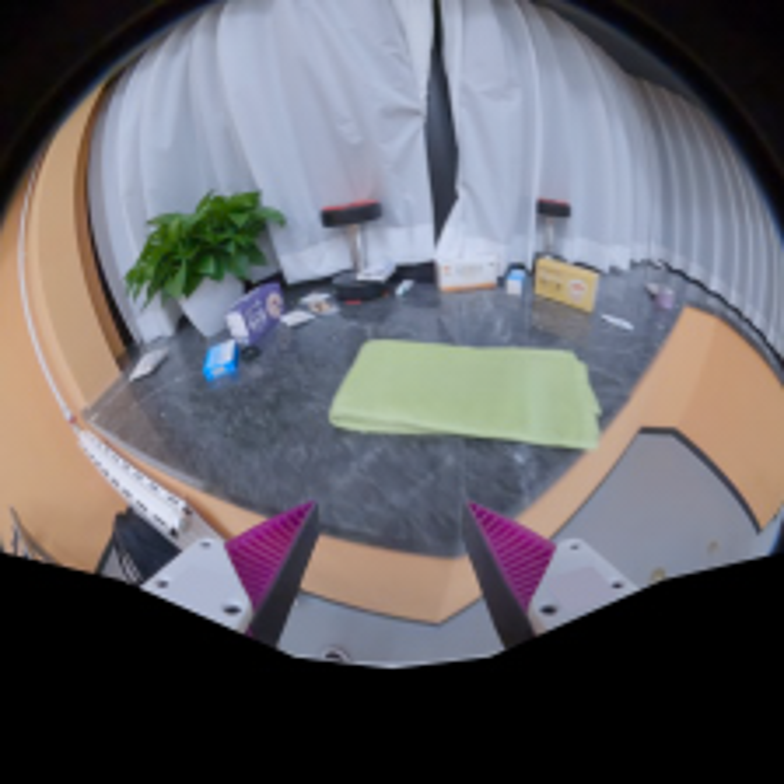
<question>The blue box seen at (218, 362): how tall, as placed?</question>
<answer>2.8 centimetres.</answer>
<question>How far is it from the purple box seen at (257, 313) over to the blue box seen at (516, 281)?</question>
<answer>67.3 centimetres.</answer>
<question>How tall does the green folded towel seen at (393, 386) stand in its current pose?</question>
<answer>3.1 centimetres.</answer>
